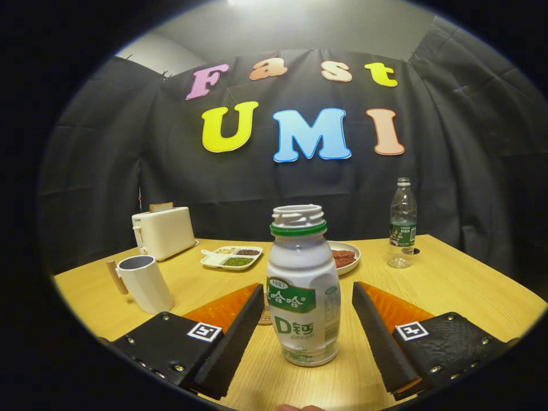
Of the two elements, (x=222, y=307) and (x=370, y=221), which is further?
(x=370, y=221)

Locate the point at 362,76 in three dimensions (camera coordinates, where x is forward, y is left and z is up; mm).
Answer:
(716, -437, 854)

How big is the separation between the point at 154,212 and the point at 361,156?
848 mm

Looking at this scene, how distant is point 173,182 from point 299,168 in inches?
26.64

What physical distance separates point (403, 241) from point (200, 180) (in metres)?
0.88

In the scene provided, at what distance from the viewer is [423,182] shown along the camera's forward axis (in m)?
0.66

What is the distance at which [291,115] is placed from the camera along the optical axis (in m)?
0.79

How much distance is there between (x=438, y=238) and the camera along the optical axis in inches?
23.19

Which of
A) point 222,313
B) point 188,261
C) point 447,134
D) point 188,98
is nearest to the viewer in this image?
point 222,313

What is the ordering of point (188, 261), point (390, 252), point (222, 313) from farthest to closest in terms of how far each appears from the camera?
point (188, 261), point (390, 252), point (222, 313)

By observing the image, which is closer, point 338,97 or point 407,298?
point 407,298

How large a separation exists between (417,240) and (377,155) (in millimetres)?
463

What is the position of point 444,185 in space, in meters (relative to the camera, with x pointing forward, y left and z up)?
(0.585, -0.761, 0.121)

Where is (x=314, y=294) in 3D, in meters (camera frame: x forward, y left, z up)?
(0.103, -0.023, -0.064)

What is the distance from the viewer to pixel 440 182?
0.60m

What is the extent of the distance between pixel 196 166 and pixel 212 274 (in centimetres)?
69.6

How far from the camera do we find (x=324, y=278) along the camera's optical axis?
0.348 feet

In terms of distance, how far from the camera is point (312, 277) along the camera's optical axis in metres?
0.10

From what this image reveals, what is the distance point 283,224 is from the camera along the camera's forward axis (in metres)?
0.12

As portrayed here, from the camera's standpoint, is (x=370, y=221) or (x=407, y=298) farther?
(x=370, y=221)

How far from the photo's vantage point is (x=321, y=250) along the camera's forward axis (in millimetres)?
113

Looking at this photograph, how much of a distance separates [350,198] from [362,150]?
0.843ft

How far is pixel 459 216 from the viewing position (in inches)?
20.72
